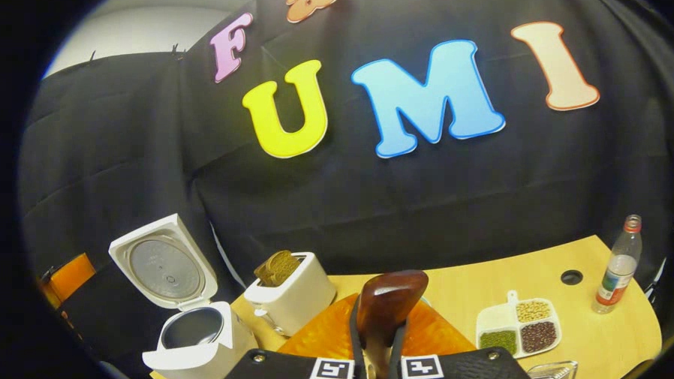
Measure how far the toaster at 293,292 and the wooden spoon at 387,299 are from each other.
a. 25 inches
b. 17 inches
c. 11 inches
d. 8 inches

b

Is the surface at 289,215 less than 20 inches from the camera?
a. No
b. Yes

a

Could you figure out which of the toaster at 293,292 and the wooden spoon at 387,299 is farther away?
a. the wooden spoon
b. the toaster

b

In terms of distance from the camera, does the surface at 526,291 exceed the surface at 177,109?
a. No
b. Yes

a

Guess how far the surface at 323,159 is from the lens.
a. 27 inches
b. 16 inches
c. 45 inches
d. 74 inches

a

